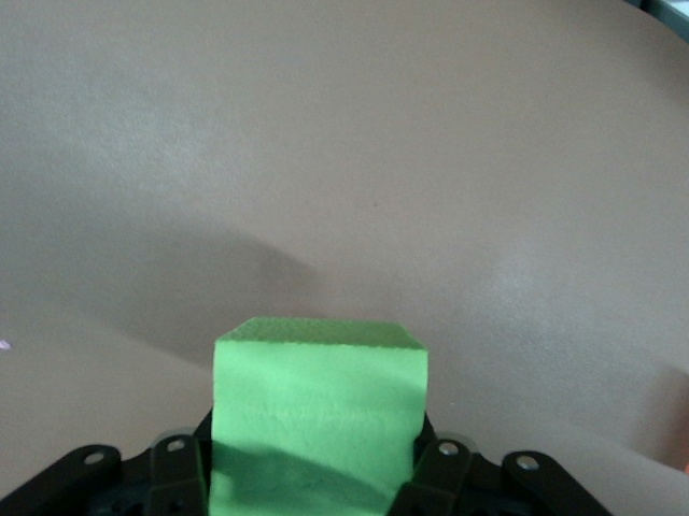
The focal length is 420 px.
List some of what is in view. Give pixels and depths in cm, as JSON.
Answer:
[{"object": "green block", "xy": [319, 425], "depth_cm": 11.9}]

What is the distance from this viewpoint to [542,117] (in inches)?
9.44

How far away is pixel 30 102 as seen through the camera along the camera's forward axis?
217mm

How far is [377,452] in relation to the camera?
12.0cm

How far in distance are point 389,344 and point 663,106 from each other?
241 mm

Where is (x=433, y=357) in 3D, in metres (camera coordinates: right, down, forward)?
(0.051, 0.057, 0.249)

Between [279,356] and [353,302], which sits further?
[353,302]

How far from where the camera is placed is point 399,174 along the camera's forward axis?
9.31 inches

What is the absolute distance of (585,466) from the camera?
0.869ft

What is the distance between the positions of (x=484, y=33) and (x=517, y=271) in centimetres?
13.7

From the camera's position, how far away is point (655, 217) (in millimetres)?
252

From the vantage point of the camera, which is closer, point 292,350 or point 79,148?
point 292,350

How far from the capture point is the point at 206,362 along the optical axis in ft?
0.78

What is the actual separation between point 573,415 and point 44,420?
315mm

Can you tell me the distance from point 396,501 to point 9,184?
251 mm

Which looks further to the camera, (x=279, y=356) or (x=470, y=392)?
(x=470, y=392)

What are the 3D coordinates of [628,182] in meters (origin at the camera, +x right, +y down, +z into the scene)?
(0.168, -0.048, 0.248)

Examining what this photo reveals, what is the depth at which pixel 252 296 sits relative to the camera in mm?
237
